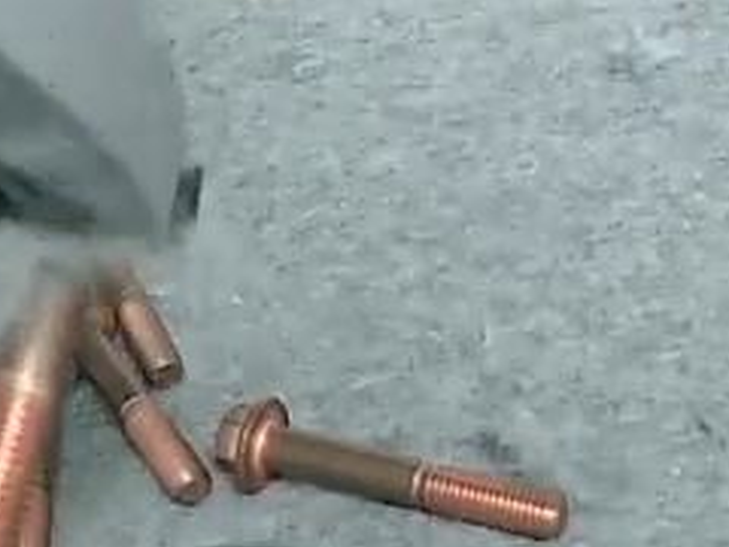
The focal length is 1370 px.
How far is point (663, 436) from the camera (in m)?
0.281
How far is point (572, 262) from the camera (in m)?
0.333
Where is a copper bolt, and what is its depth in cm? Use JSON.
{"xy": [262, 448], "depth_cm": 28.6}
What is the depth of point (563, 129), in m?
0.380
